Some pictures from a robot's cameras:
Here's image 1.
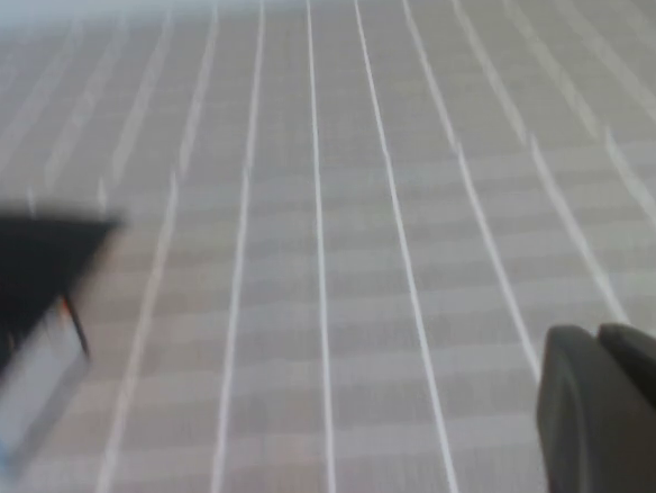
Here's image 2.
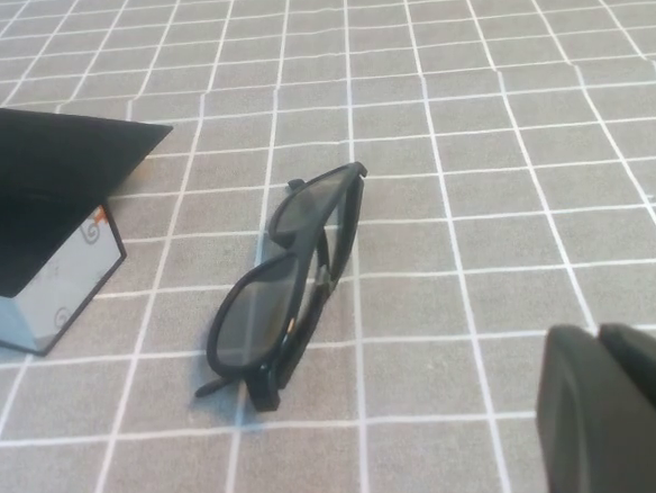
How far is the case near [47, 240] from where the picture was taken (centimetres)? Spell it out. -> thirty-one centimetres
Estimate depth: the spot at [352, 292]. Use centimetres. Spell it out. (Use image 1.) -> thirty-seven centimetres
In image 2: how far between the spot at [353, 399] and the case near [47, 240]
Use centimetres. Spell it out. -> fifteen centimetres
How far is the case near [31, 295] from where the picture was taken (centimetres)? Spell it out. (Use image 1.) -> thirty-three centimetres
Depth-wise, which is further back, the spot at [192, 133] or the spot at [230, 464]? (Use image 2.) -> the spot at [192, 133]
